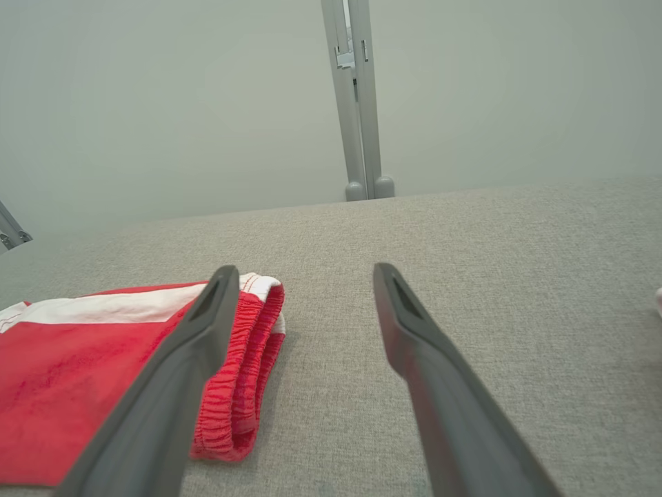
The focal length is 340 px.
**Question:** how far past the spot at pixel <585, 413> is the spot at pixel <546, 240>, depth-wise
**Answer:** 114 millimeters.

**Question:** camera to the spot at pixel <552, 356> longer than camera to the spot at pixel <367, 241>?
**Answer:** No.

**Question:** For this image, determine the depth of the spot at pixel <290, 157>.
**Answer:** 697 millimeters.

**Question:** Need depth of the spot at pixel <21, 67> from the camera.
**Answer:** 604 millimeters.

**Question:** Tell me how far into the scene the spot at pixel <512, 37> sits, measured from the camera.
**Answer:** 565 millimeters.

